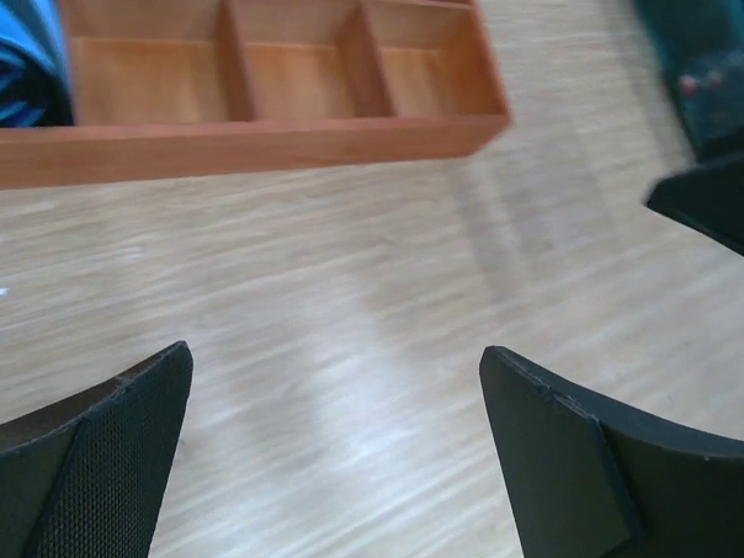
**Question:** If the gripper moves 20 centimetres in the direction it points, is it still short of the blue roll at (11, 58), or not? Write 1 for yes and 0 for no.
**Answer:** 0

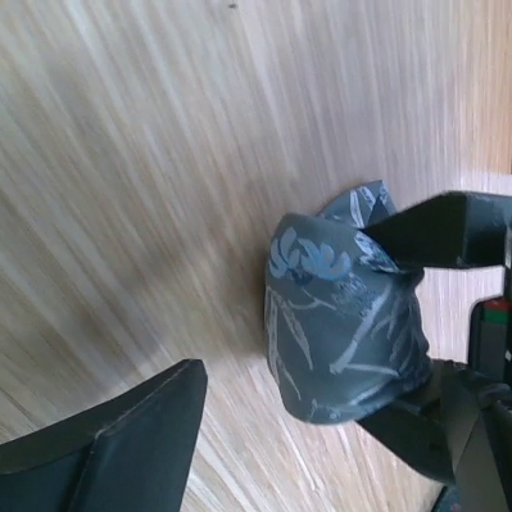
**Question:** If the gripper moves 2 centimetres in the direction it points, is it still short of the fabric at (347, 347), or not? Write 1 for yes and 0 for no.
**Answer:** 0

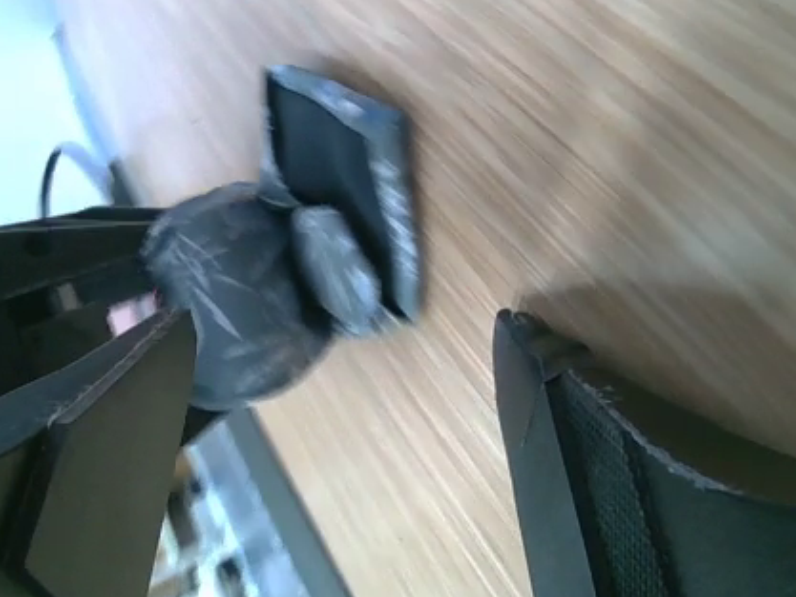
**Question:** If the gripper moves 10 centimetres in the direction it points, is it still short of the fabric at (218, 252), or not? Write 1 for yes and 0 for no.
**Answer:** 0

